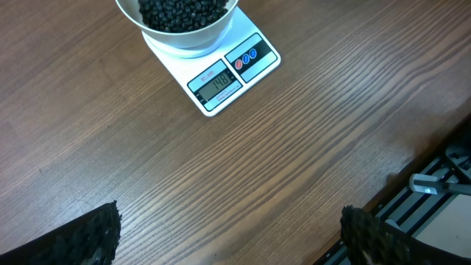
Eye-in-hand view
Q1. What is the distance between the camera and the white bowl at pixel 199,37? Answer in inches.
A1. 12.0

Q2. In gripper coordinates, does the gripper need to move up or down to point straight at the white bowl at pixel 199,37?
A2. up

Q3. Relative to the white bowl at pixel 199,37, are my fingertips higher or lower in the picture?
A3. lower

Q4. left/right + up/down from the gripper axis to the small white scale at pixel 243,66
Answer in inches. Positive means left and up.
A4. (-0.4, +0.1)

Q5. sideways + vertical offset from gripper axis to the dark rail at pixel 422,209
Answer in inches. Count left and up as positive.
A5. (-11.0, -7.3)

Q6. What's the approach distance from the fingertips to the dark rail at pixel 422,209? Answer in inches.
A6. 7.8

